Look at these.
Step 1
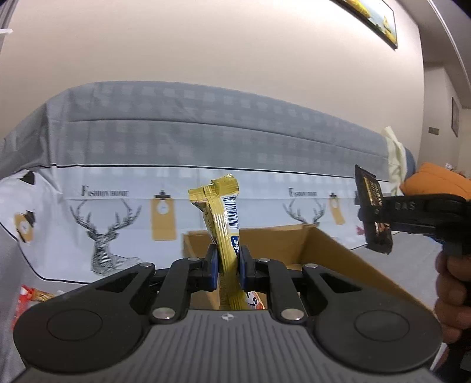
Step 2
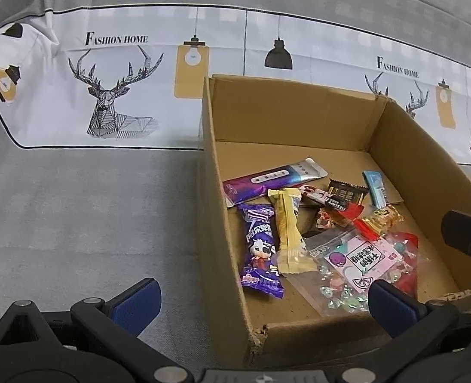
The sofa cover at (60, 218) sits 35cm from the camera.
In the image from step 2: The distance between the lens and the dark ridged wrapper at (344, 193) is 37cm.
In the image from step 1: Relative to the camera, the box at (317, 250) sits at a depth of 43cm.
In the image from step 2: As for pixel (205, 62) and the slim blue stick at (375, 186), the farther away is pixel (205, 62).
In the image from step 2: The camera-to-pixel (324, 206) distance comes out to 35cm.
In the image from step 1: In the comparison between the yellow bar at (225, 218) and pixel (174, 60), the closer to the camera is the yellow bar at (225, 218).
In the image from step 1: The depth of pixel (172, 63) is 65cm.
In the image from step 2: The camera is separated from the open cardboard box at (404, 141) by 41cm.
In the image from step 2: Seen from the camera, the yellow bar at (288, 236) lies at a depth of 31cm.
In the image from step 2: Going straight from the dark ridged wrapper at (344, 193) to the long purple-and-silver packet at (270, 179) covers 9cm.
